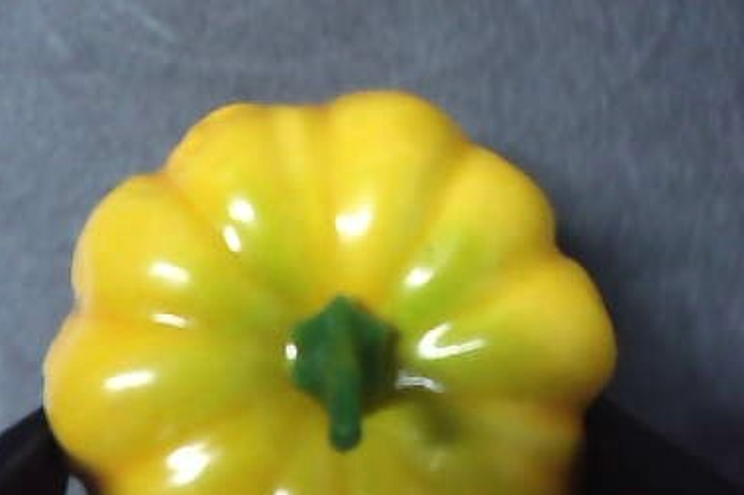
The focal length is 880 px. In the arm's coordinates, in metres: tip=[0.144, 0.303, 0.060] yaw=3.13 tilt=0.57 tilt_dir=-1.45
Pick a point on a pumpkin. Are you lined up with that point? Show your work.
Pumpkin: pixel (328, 374)
Spot straight below the gripper: (326, 430)
Error right in the picture: about 0.002 m
Error up in the picture: about 0.007 m
Picture right, in the arm's axes = (cos(yaw), sin(yaw)) = (cos(3.13), sin(3.13)) = (-1.000, 0.012)
Picture up, in the arm's axes = (-sin(yaw), cos(yaw)) = (-0.012, -1.000)
Move = error right * picture right + error up * picture up = 0.002 * (-1.000, 0.012) + 0.007 * (-0.012, -1.000) = (-0.002, -0.007) m
New position = tip + move = (0.144, 0.303) + (-0.002, -0.007) = (0.142, 0.296) m
Length of the move = sqrt((-0.002)^2 + (-0.007)^2) = 0.007 m
Lined up (within 0.02 m)? 0.007 < 0.02, so yes
